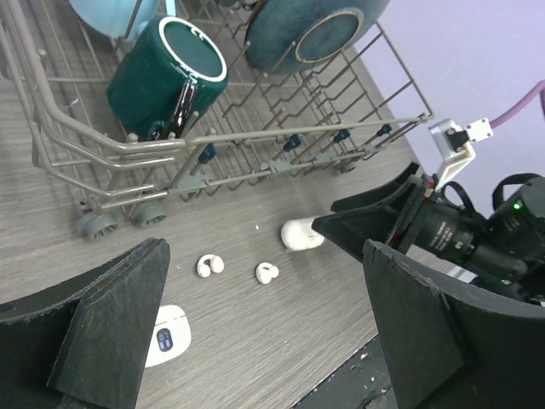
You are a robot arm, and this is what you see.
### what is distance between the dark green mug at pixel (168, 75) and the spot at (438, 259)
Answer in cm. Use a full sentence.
The Euclidean distance from the dark green mug at pixel (168, 75) to the spot at (438, 259) measures 57.1 cm.

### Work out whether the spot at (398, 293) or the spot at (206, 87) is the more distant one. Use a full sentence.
From the camera's viewpoint, the farther of the spot at (398, 293) and the spot at (206, 87) is the spot at (206, 87).

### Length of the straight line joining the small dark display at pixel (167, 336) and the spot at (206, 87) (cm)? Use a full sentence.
Measured in 3D, the distance from the small dark display at pixel (167, 336) to the spot at (206, 87) is 21.3 cm.

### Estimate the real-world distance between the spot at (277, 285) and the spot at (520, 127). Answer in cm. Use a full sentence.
The vector from the spot at (277, 285) to the spot at (520, 127) has a length of 58.9 cm.

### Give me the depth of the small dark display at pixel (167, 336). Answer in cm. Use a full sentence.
From the viewpoint of this photo, the small dark display at pixel (167, 336) is 27.6 cm away.

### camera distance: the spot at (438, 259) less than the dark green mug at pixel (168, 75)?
No.

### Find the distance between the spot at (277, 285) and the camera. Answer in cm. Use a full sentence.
The spot at (277, 285) has a depth from the camera of 39.0 cm.

